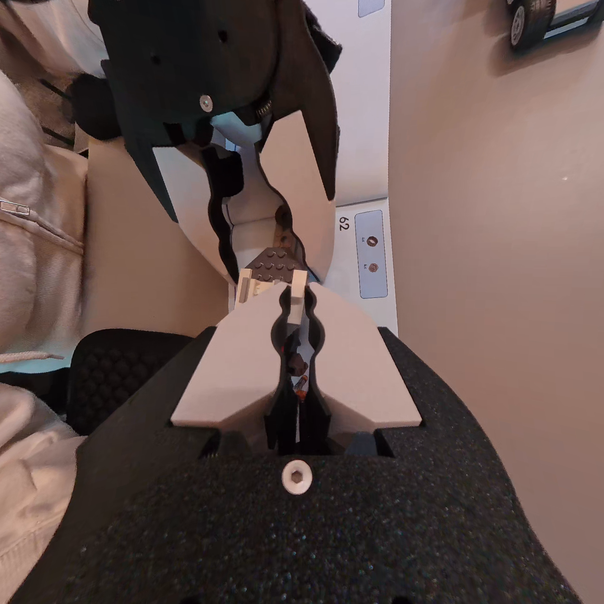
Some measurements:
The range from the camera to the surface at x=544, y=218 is 0.131 m.
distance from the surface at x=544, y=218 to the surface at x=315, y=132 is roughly 0.125 m
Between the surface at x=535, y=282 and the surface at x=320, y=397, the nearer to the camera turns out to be the surface at x=320, y=397.
